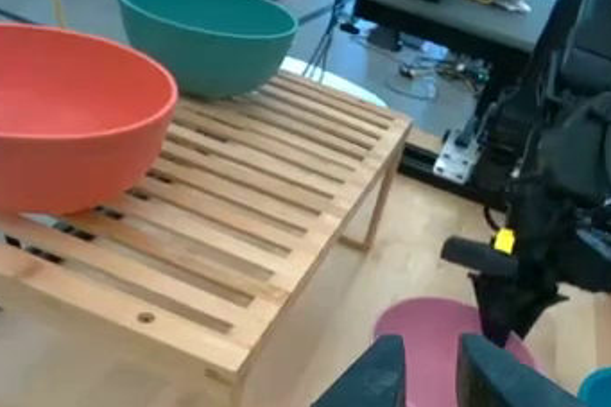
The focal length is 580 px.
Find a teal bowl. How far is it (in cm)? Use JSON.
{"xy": [190, 8], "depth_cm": 54.6}
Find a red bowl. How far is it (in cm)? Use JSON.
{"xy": [27, 106], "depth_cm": 37.0}
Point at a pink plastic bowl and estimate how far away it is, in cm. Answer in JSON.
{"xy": [430, 320], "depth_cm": 52.9}
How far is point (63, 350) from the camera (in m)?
0.466
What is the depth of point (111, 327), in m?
0.293
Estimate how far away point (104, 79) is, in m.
0.379
